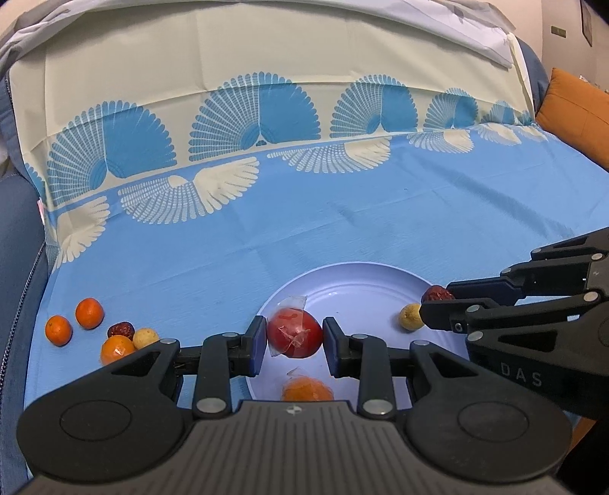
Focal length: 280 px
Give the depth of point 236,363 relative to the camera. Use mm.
103mm
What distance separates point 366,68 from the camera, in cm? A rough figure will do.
54cm
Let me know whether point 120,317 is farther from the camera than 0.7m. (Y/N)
N
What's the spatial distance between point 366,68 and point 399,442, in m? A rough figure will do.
0.70m
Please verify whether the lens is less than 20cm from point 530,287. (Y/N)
Y
